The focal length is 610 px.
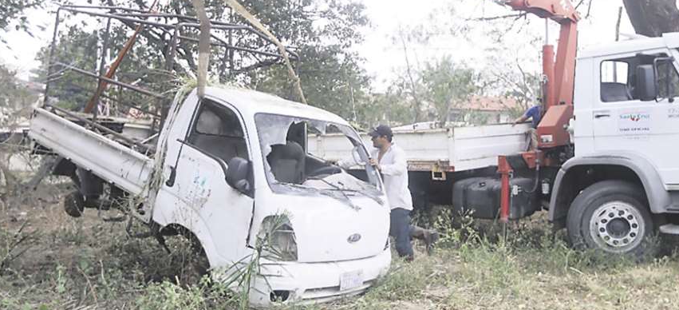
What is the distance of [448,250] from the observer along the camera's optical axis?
23.5 ft

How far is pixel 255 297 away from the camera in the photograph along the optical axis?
4.47m

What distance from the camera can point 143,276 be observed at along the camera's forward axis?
534 cm

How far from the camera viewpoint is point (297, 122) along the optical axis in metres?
5.56

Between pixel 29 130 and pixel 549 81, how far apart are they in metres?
6.14

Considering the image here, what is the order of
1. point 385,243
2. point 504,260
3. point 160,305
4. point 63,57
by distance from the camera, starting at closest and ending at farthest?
1. point 160,305
2. point 385,243
3. point 504,260
4. point 63,57

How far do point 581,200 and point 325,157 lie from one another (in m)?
3.34

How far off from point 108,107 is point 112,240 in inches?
78.6

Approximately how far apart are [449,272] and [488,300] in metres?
0.87

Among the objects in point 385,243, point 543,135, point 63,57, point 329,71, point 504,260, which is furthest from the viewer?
point 329,71

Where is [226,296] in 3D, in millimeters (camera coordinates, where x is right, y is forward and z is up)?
(-849, 4609, -1063)

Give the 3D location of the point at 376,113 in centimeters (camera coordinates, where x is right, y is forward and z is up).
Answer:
(97, 1628, 111)

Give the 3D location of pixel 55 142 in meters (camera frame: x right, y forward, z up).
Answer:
(-2.83, 6.17, 0.12)

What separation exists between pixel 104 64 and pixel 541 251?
17.3 feet

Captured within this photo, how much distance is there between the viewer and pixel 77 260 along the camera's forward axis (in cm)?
573

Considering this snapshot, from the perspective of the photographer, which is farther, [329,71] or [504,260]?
[329,71]

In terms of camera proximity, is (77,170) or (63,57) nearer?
(77,170)

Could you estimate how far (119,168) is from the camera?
5.70 m

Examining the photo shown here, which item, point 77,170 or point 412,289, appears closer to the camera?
point 412,289

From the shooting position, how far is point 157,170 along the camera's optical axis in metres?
5.35

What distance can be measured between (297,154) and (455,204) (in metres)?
2.75

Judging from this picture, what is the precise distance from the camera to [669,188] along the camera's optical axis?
6.12 meters

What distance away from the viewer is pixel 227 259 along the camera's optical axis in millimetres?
4644
